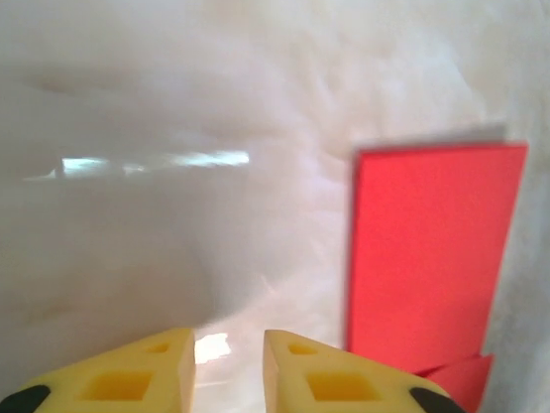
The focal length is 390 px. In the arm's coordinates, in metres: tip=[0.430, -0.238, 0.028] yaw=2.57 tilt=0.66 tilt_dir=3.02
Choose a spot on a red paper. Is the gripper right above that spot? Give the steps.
Red paper: pixel (434, 206)
Going straight down, the gripper lands at: (205, 328)
Offset right in the picture ≈ 0.094 m
Offset up in the picture ≈ 0.024 m
Picture right, in the arm's axes = (cos(yaw), sin(yaw)) = (cos(2.57), sin(2.57)) = (-0.841, 0.541)
Picture up, in the arm's axes = (-sin(yaw), cos(yaw)) = (-0.541, -0.841)
Move = offset right * picture right + offset up * picture up = 0.094 * (-0.841, 0.541) + 0.024 * (-0.541, -0.841) = (-0.092, 0.031) m
Goal = tip + move = (0.430, -0.238) + (-0.092, 0.031) = (0.338, -0.207) m
Length of the move = sqrt((-0.092)^2 + 0.031^2) = 0.097 m
Lined up (within 0.02 m)? 0.097 >= 0.02, so no
